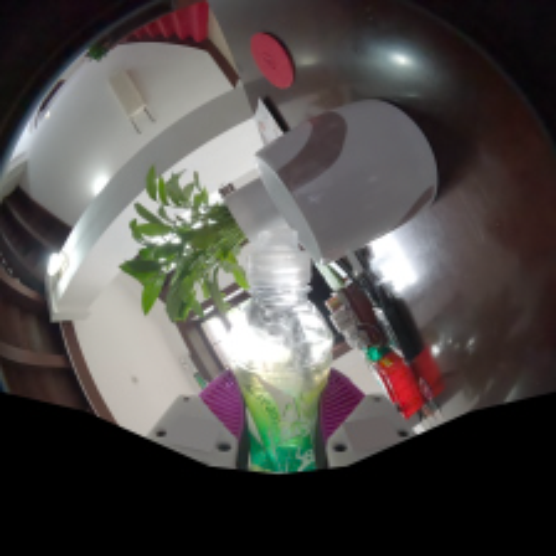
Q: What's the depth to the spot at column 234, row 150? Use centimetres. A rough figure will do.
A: 110 cm
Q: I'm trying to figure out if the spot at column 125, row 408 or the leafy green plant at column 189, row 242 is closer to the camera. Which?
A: the leafy green plant at column 189, row 242
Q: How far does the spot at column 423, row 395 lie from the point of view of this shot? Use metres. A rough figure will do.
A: 0.32 m
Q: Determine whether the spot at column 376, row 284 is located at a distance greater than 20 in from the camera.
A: no
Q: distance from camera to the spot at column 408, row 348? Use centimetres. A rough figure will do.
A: 29 cm
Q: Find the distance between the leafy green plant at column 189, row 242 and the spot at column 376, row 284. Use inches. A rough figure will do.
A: 18 in
